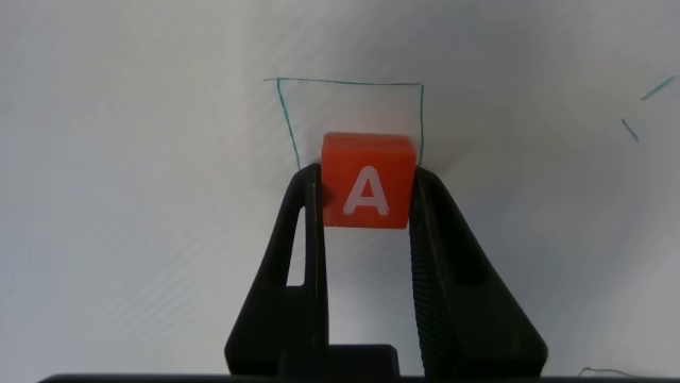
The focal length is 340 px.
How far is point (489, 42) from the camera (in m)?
0.10
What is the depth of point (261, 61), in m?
0.11
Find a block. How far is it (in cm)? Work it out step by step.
Location: (367, 160)
Endpoints: (366, 227), (369, 135)
Size in the image = √((369 − 366)² + (227 − 135)²) = 92 px
Real size ≈ 3.1 cm
Depth = focal length × real size / size in the image = 340 × 3.1 / 92 = 11.5 cm
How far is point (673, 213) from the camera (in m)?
0.12
